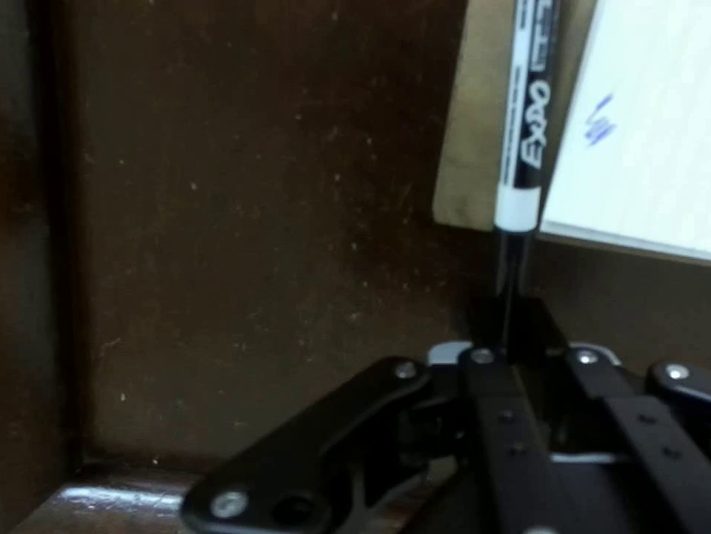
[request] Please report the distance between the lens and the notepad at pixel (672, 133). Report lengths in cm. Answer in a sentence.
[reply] From the lens, the notepad at pixel (672, 133) is about 13.3 cm away.
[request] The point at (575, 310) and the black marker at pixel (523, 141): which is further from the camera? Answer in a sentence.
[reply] Seen from the camera, of the point at (575, 310) and the black marker at pixel (523, 141) the further one is the point at (575, 310).
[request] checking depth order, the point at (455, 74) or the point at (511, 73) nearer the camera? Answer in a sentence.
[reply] Between the point at (511, 73) and the point at (455, 74), the nearer to the camera turns out to be the point at (511, 73).
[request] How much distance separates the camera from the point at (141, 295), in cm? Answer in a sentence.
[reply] Measured from the camera, the point at (141, 295) is 18.6 cm away.
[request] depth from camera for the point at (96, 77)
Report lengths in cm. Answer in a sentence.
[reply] In this image, the depth of the point at (96, 77) is roughly 16.5 cm.
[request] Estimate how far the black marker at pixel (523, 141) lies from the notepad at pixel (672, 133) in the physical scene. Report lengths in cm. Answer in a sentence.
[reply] In the real scene, the notepad at pixel (672, 133) and the black marker at pixel (523, 141) are separated by 3.9 cm, point to point.
